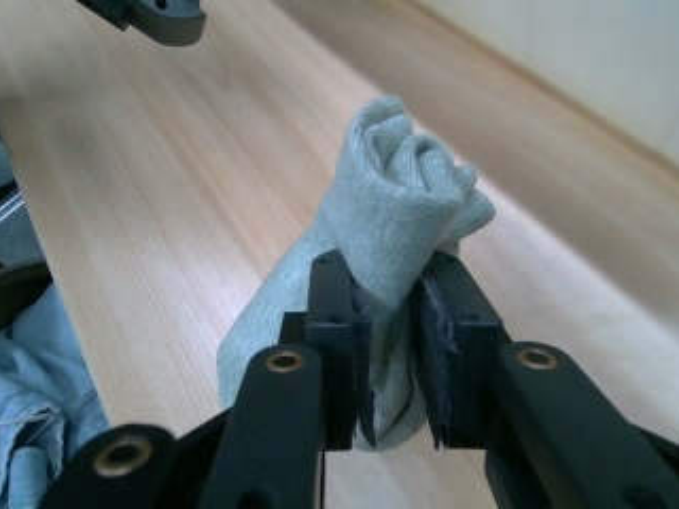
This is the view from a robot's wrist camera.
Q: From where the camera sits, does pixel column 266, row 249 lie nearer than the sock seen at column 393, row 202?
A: no
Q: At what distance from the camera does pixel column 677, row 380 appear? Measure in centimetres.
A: 13.2cm
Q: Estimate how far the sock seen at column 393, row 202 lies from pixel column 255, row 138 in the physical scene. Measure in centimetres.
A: 14.8cm
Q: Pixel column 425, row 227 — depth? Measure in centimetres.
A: 8.4cm
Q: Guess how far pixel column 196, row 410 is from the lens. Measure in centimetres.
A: 17.3cm
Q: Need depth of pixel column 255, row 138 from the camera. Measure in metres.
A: 0.216m
